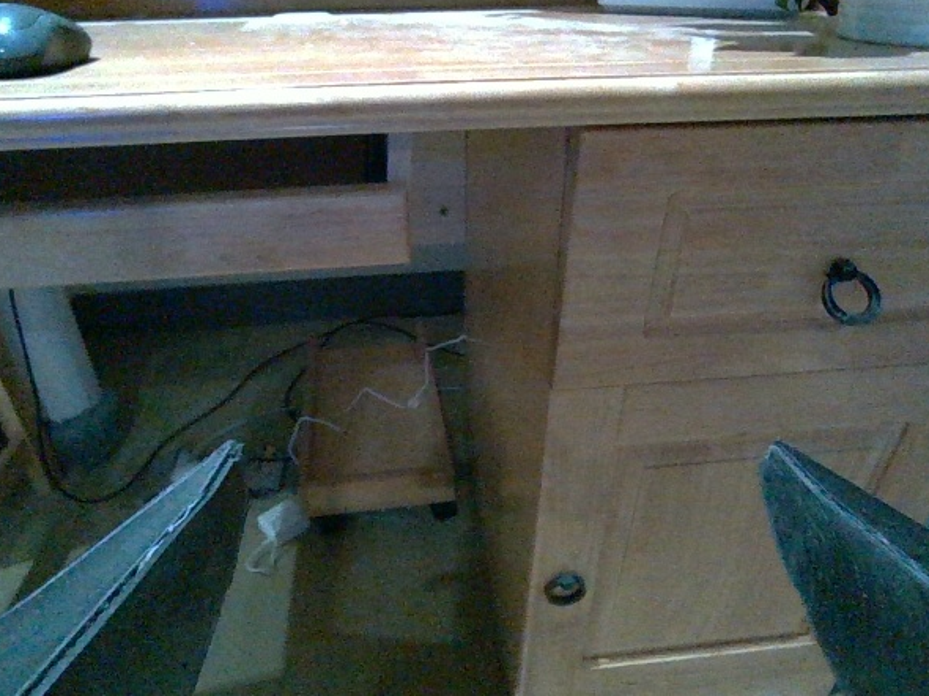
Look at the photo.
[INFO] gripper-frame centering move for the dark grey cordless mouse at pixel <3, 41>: 27 centimeters to the left, 3 centimeters up.
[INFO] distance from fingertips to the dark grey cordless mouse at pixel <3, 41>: 43 centimeters.
